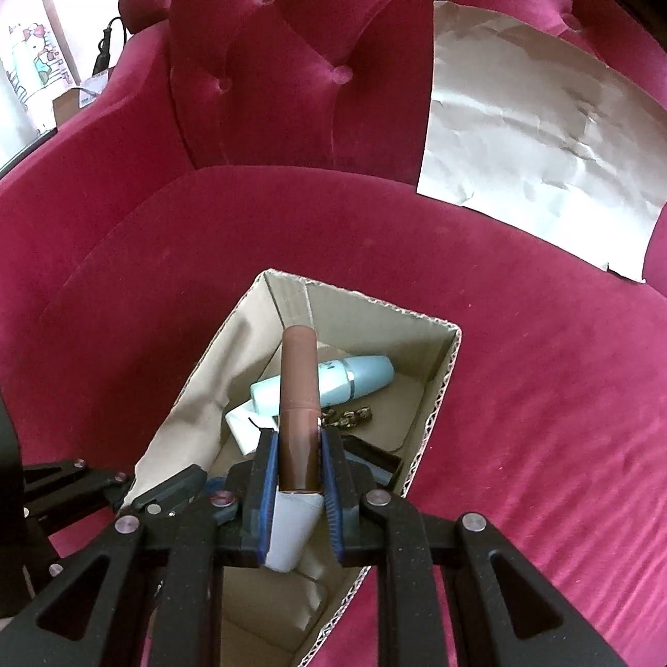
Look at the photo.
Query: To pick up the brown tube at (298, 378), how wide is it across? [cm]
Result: Roughly 1.5 centimetres
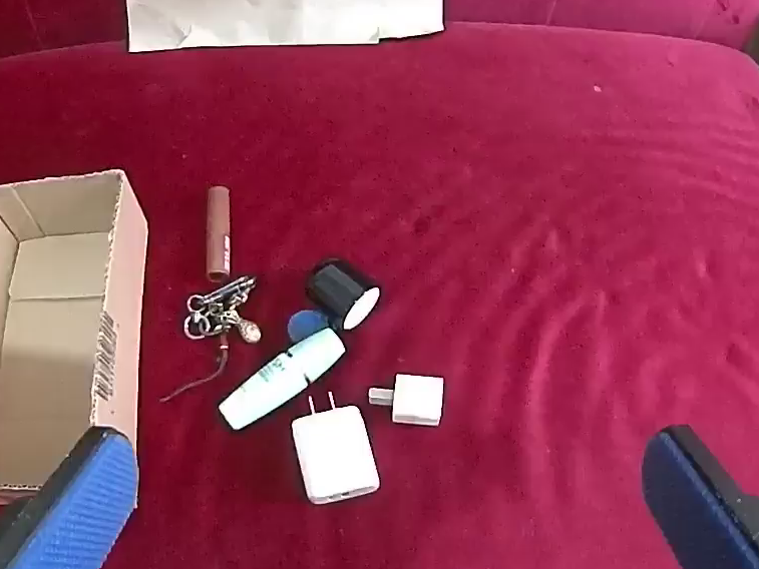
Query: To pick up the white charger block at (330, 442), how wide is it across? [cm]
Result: Roughly 4.3 centimetres
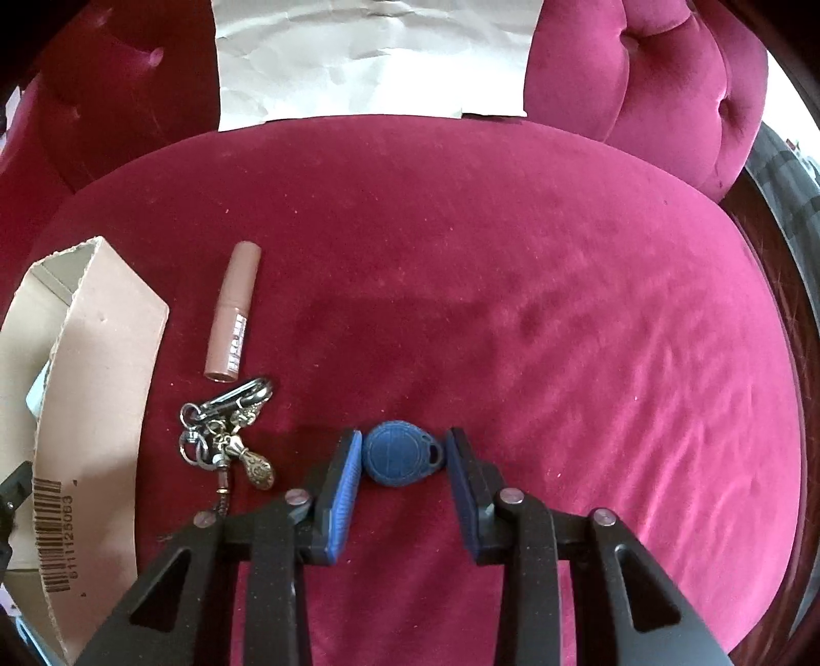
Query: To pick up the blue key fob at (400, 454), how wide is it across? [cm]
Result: Roughly 2.9 centimetres
